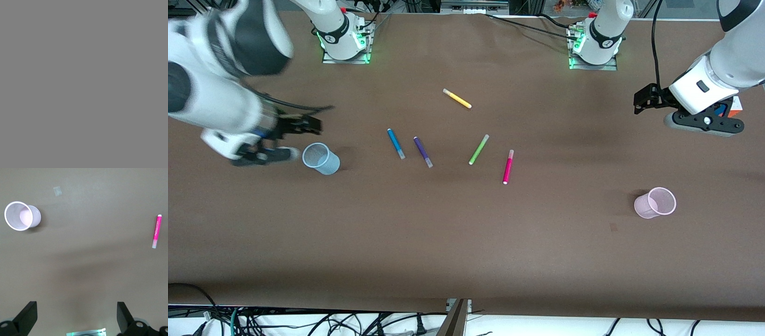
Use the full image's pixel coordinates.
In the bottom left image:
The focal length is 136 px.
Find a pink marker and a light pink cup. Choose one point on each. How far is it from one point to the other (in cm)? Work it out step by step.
Pink marker: at (156, 231), depth ≈ 53.4 cm
Light pink cup: at (22, 216), depth ≈ 51.0 cm
Difference in the image plane ≈ 52.5 cm
Depth difference = 53.4 - 51.0 = 2.4 cm
Straight-line distance = sqrt(difference in the image plane^2 + depth difference^2) = sqrt(52.5^2 + 2.4^2) = 52.6 cm
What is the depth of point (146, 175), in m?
0.491
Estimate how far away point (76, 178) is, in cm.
49.0
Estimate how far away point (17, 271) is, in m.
0.578
